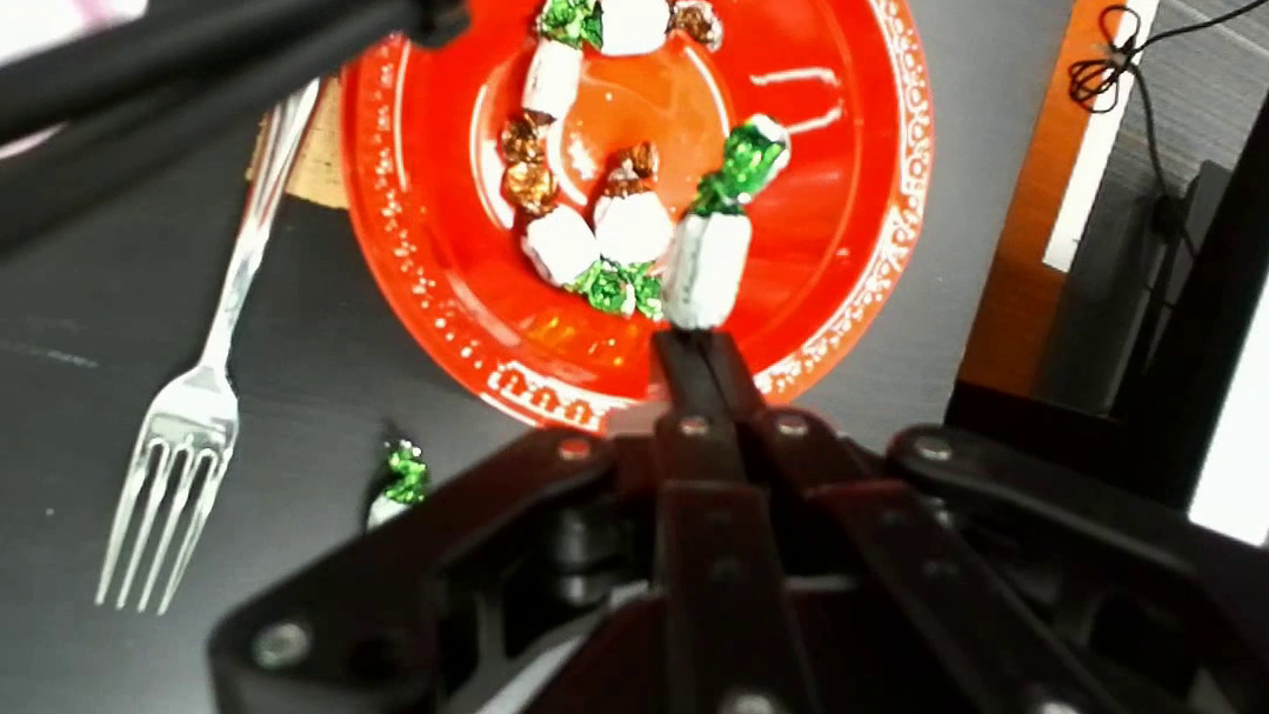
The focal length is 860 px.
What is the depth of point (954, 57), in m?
0.324
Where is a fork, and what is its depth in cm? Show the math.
Location: (191, 409)
Edges: (122, 608), (316, 102)
Size in the image = √((316 - 122)² + (608 - 102)²) = 542 px
Actual size ≈ 16.6 cm
Distance = focal length × actual size / size in the image = 860 × 16.6 / 542 = 26.3 cm
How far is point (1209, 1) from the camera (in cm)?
134.6
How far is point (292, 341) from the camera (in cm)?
27.0
